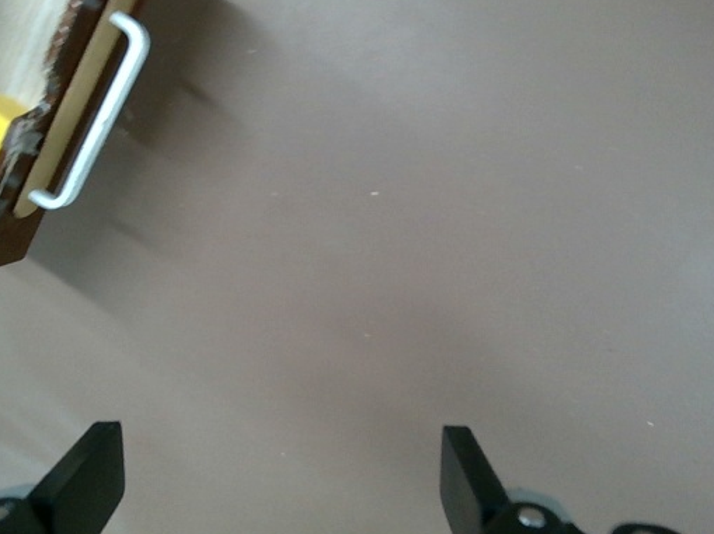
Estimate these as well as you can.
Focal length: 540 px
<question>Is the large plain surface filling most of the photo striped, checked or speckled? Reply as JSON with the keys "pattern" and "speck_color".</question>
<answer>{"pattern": "speckled", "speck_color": "white"}</answer>
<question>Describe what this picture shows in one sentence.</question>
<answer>Two black gripper fingers reach in from the bottom edge over a mostly bare grey-brown surface, with a brown wooden piece of furniture with a silver handle in the top left corner.</answer>
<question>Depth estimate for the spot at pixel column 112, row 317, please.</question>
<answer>23.9 in.</answer>
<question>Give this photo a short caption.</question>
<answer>Gripper near a silver-handled drawer or door</answer>
